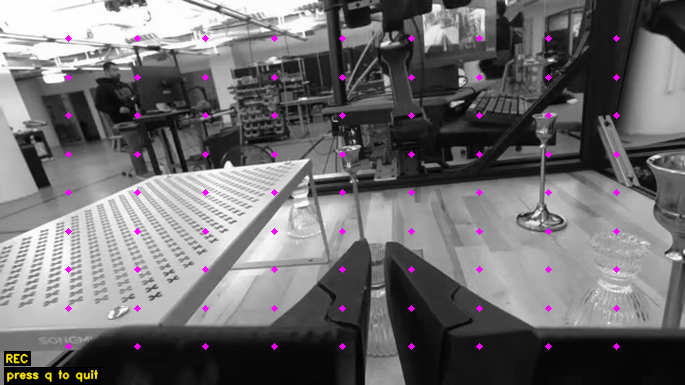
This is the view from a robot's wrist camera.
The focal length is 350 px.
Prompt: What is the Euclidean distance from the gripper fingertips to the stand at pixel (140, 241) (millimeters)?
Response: Approximately 204 millimeters.

